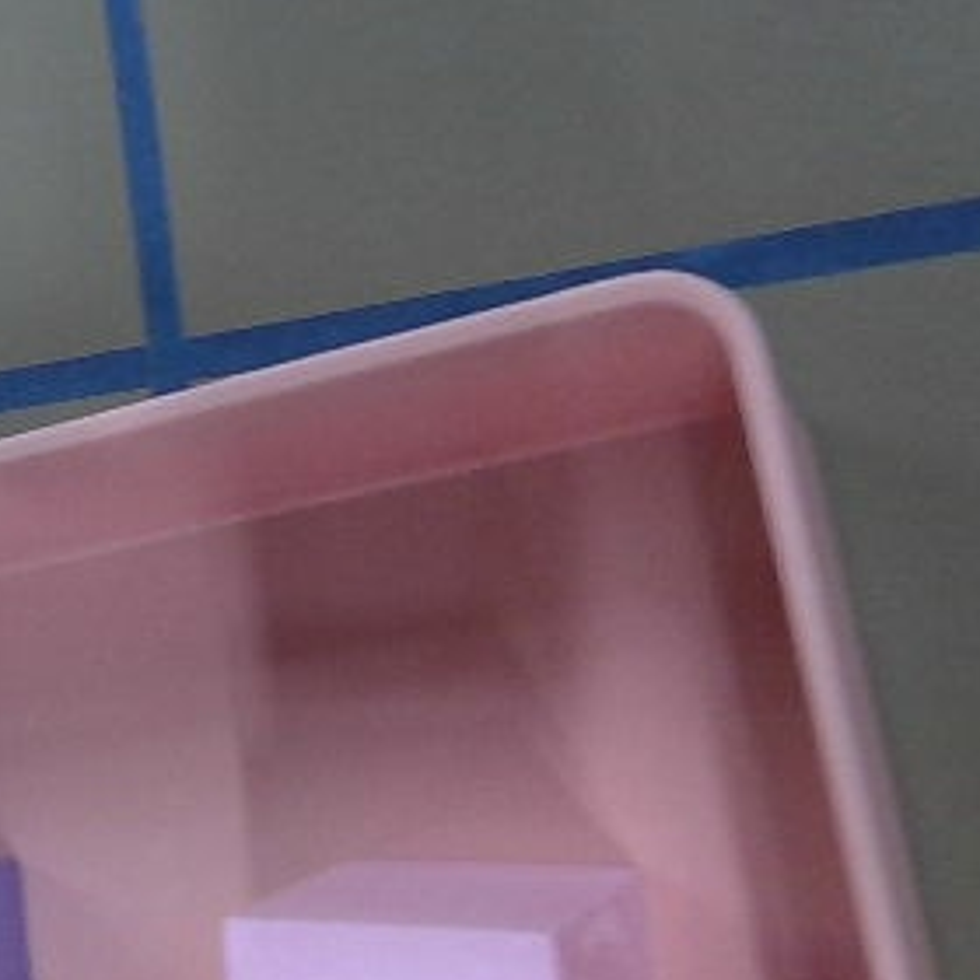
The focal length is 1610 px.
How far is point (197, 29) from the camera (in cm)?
38.0
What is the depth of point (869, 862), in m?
0.216
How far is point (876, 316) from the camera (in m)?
0.315
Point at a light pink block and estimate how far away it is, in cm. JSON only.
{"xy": [414, 950], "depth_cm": 28.5}
